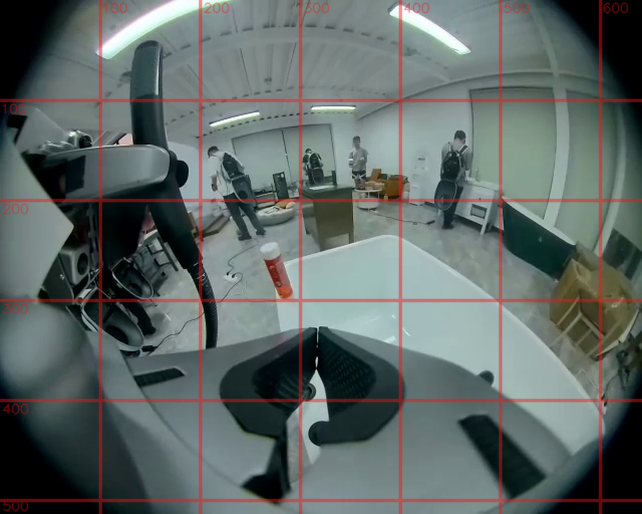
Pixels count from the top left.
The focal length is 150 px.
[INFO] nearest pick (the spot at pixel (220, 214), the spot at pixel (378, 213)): spot at pixel (378, 213)
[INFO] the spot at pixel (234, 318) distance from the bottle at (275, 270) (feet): 3.5
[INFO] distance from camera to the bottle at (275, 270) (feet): 1.6
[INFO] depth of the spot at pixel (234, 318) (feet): 3.9
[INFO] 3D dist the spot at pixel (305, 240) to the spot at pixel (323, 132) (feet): 14.3
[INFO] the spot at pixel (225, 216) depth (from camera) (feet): 14.3
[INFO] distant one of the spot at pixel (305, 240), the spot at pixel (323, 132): spot at pixel (323, 132)
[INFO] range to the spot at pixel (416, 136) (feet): 8.6
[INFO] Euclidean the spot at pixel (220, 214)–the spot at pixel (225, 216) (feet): 1.1
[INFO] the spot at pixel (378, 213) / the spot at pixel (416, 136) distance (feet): 7.1
